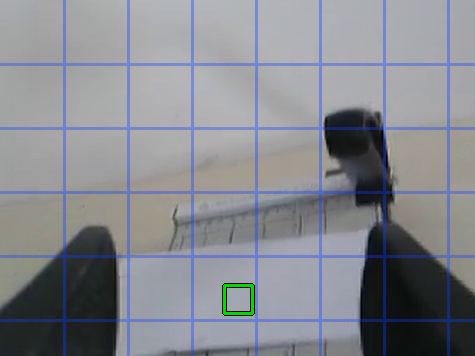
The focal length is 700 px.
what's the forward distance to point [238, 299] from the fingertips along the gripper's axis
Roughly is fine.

32 centimeters.

